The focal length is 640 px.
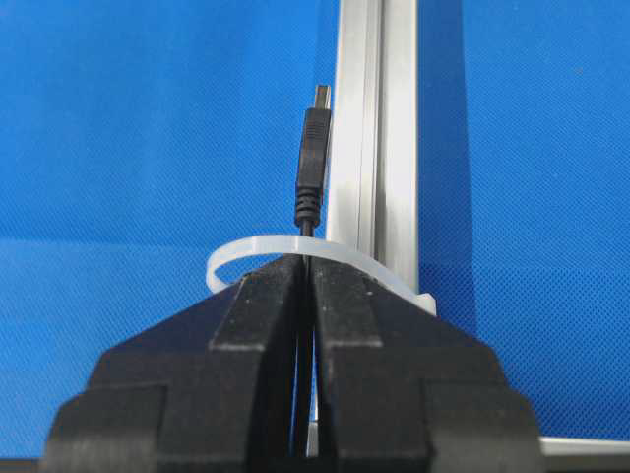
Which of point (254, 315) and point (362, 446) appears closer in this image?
point (362, 446)

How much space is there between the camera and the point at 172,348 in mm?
83

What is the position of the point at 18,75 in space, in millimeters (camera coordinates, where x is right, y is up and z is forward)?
(-125, 73, 273)

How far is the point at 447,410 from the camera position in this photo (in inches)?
2.77

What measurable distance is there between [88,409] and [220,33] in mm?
235

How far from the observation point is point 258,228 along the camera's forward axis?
0.781 ft

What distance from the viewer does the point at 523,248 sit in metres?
0.230

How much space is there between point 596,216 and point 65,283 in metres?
0.195

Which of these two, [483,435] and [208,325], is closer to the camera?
[483,435]

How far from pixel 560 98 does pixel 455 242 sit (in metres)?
0.080

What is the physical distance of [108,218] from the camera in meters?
0.242

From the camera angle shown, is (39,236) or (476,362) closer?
(476,362)

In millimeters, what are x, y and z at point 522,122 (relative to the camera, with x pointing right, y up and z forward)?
(83, 49, 253)

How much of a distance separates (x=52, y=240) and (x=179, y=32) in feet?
0.352

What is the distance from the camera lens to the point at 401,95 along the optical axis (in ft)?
0.750

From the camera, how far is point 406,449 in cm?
6.6

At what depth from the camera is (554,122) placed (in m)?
0.252

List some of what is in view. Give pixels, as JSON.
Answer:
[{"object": "wire", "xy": [312, 163]}]
